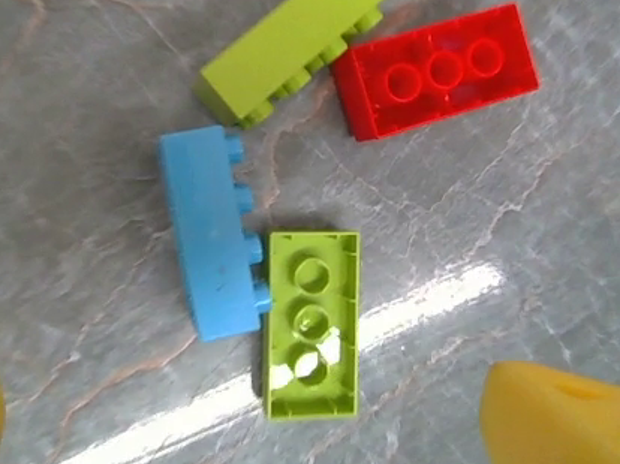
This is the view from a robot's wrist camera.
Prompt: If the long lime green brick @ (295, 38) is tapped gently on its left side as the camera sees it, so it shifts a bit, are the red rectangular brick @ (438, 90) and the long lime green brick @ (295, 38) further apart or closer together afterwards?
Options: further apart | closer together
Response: closer together

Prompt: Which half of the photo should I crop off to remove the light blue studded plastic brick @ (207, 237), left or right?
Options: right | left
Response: left

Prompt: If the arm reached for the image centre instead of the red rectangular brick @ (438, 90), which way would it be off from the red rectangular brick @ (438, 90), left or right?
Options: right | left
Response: left

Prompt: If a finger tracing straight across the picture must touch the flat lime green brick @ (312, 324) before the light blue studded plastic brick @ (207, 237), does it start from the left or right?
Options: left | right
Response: right

